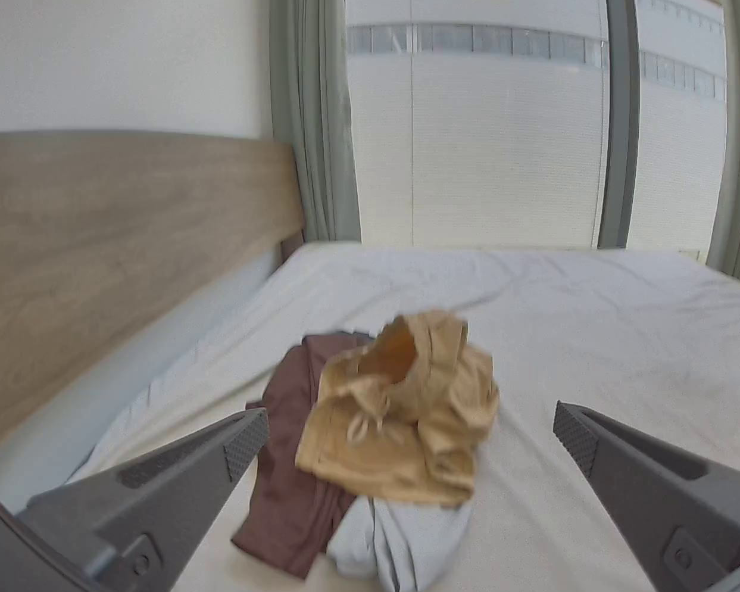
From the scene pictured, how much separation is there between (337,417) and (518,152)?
1.467 meters

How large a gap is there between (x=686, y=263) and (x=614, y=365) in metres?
1.109

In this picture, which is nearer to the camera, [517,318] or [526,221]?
[517,318]

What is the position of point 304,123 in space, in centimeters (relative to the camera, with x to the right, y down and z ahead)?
(-30.2, -74.6, 121.8)

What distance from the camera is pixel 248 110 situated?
103.9cm

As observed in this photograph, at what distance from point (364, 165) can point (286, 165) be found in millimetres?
399

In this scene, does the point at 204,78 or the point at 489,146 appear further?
the point at 489,146

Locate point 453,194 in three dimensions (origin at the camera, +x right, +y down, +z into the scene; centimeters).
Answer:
(41.1, -50.0, 143.3)

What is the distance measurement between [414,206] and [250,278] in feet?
2.797

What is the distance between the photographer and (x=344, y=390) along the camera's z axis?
15.50 inches

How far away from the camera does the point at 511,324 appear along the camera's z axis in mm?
725

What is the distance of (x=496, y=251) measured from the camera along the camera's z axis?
4.201 ft

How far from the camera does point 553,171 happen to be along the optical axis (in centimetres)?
130.9

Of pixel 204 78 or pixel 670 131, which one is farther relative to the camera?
pixel 670 131

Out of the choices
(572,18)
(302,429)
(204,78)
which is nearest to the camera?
(302,429)

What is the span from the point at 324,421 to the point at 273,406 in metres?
0.111

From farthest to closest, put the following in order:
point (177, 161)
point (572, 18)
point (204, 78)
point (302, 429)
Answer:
point (572, 18)
point (204, 78)
point (177, 161)
point (302, 429)

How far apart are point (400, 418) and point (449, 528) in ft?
0.489

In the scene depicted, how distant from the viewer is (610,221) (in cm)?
128.8

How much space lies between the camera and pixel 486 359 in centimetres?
46.9

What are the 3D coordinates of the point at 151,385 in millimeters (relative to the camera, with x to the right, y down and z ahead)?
(-453, 193, 567)

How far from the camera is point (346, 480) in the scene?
13.85 inches

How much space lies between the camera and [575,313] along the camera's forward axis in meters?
0.740
